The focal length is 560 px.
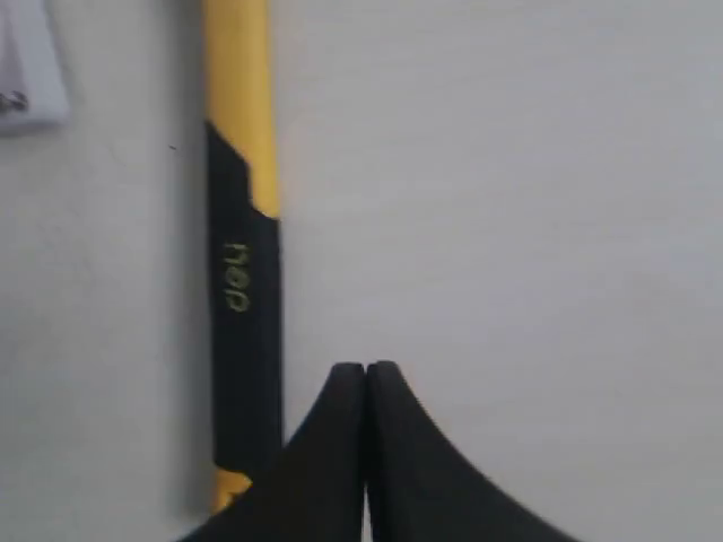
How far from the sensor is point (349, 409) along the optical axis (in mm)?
94

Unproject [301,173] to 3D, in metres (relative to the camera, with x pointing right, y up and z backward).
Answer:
(-0.025, 0.032, -0.233)

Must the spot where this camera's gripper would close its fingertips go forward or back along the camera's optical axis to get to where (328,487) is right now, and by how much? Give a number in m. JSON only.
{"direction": "back", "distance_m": 0.048}

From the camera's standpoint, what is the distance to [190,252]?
247 millimetres

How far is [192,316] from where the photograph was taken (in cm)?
25.3

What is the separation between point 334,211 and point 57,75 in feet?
0.409

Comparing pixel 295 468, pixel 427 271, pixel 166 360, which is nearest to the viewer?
pixel 295 468

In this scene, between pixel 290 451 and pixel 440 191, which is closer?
pixel 290 451

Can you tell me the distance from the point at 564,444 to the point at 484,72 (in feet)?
0.517

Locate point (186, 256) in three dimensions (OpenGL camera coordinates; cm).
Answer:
(-7.7, -0.3, -24.8)

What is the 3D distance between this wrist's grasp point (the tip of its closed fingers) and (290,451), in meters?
0.041

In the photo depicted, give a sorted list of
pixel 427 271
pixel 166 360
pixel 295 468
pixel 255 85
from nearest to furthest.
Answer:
pixel 295 468, pixel 255 85, pixel 427 271, pixel 166 360

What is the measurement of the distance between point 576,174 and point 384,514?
0.172m

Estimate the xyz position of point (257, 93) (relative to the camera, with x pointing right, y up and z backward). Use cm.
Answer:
(-3.8, 5.8, -20.8)

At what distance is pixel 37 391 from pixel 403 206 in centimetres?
19.9

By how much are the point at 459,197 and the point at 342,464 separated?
0.163 metres

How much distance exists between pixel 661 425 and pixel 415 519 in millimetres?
208

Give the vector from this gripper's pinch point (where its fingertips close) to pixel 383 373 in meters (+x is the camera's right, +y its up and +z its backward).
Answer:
(0.003, 0.009, 0.010)

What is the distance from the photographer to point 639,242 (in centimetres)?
21.9

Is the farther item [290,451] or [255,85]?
[255,85]

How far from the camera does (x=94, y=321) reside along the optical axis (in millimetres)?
260

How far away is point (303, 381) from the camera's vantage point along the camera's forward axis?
0.250 m

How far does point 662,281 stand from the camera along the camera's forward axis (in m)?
0.221

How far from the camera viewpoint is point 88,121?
242mm

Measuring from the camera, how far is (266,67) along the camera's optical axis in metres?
0.210

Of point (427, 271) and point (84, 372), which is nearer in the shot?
point (427, 271)

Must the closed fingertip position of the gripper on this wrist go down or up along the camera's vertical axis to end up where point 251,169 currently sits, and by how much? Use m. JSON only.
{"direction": "up", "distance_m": 0.064}
